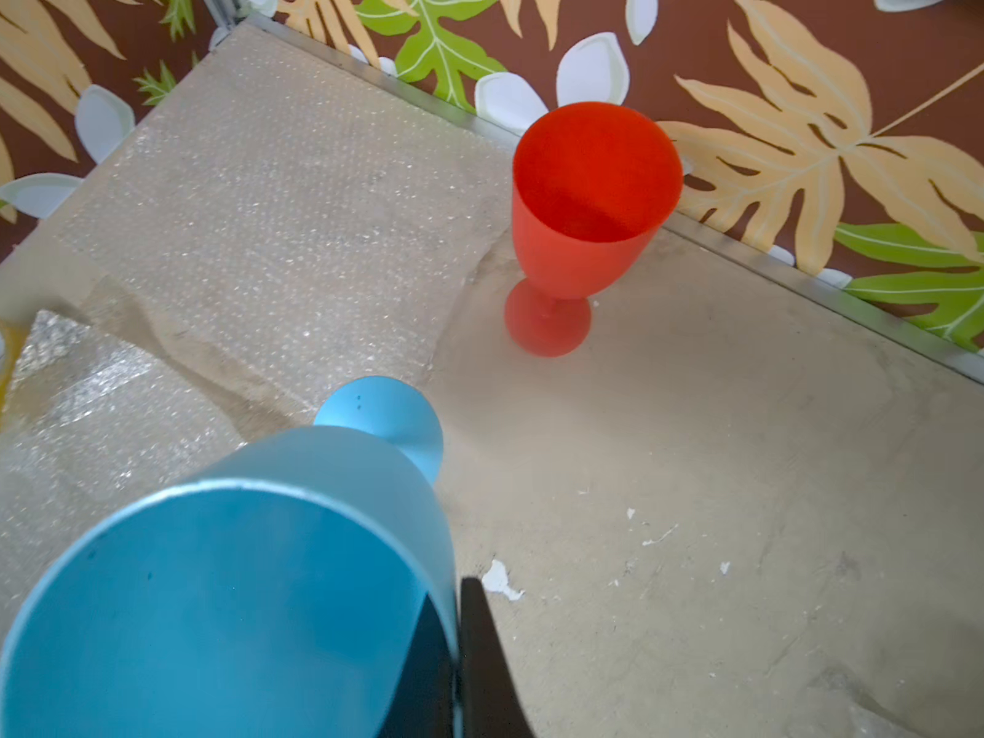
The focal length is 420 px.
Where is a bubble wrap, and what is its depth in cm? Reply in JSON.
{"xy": [299, 211], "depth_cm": 41.4}
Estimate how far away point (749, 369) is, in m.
0.342
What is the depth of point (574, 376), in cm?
34.9
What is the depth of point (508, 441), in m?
0.336
